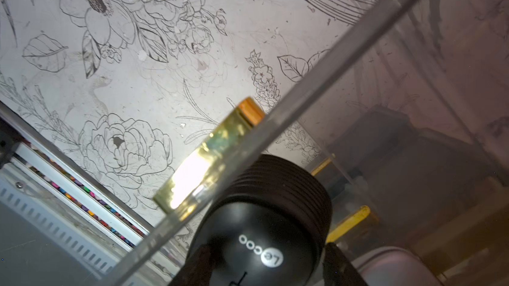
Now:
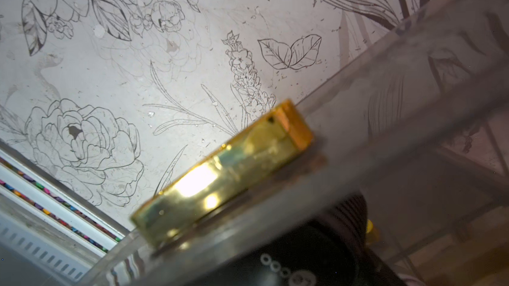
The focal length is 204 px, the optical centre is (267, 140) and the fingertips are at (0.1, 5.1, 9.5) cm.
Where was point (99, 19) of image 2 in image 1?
[143, 45]
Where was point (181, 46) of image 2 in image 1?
[210, 65]
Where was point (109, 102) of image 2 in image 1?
[147, 115]
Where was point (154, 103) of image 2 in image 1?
[185, 115]
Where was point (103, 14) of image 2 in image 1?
[146, 41]
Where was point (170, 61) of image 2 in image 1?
[200, 78]
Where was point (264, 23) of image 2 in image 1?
[283, 41]
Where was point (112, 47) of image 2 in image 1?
[152, 68]
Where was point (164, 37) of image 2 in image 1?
[196, 58]
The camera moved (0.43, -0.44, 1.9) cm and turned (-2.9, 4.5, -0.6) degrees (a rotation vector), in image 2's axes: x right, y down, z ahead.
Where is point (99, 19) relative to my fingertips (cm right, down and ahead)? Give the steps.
Same point in image 1: (143, 45)
Lens distortion: small
Without the rotation = (143, 45) rotated by (2.9, -4.5, 0.6) degrees = (117, 25)
Shift in x = 117 − 99 = 18 px
Pixels from centre = 117 − 267 = -150 px
Depth = (focal length × move right − pixels from centre × move ahead) ÷ shift = (204 × 0.43 − (-150) × 1.9) ÷ 18 = (87.72 − (-285)) ÷ 18 = 372.72 ÷ 18 = 20.7 cm
Right of the camera ≈ -17.0 cm
Down from the camera ≈ -11.5 cm
Offset = (right, down, depth) − fingertips = (-17.0, -11.5, 20.7) − (0.1, 5.1, 9.5) = (-17.1, -16.6, 11.2) cm
Would closing now pinch that exact spot? no
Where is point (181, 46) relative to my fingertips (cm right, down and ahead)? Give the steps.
Same point in image 1: (210, 65)
Lens distortion: small
Without the rotation = (210, 65) rotated by (2.9, -4.5, 0.6) degrees = (192, 50)
Shift in x = 192 − 181 = 11 px
Pixels from centre = 192 − 267 = -75 px
Depth = (focal length × move right − pixels from centre × move ahead) ÷ shift = (204 × 0.43 − (-75) × 1.9) ÷ 11 = (87.72 − (-142.5)) ÷ 11 = 230.22 ÷ 11 = 20.9 cm
Right of the camera ≈ -8.8 cm
Down from the camera ≈ -9.0 cm
Offset = (right, down, depth) − fingertips = (-8.8, -9.0, 20.9) − (0.1, 5.1, 9.5) = (-8.9, -14.1, 11.4) cm
Would closing now pinch that exact spot? no
